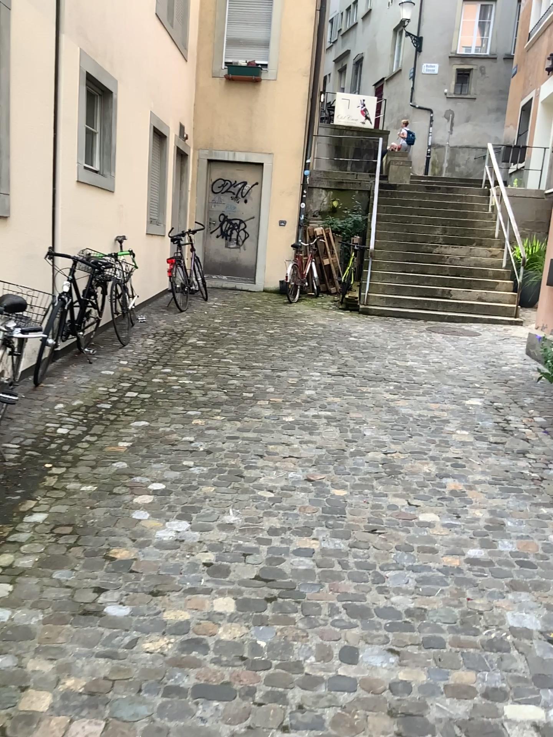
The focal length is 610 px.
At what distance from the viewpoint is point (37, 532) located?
2807 millimetres

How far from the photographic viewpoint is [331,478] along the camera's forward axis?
353 centimetres

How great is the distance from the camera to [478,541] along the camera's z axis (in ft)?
9.62

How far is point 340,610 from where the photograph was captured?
238 cm

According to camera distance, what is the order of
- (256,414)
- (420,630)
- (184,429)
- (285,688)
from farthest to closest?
(256,414) > (184,429) > (420,630) > (285,688)

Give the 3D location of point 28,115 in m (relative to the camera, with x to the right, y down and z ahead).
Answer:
(-1.94, -1.93, 4.84)

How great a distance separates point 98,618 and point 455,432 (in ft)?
9.44

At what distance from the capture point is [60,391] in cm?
468

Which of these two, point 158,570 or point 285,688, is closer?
point 285,688

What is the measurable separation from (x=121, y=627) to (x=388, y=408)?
2.99 m

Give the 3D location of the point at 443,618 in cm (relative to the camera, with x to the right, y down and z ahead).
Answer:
(65, 100, 236)

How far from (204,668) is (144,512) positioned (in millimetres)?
1090

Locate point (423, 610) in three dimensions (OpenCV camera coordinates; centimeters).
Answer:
(58, 98, 241)

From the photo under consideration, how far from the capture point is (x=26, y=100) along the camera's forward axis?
15.7ft

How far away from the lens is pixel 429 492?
3.41 metres

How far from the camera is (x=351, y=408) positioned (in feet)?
15.6

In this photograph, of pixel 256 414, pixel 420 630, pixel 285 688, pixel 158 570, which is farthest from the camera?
pixel 256 414

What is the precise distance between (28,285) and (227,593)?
331cm

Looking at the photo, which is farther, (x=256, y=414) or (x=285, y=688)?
(x=256, y=414)

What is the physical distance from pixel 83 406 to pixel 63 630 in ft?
7.84

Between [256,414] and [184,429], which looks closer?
[184,429]

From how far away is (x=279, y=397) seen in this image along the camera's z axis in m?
4.94

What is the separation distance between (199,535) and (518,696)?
4.79 feet
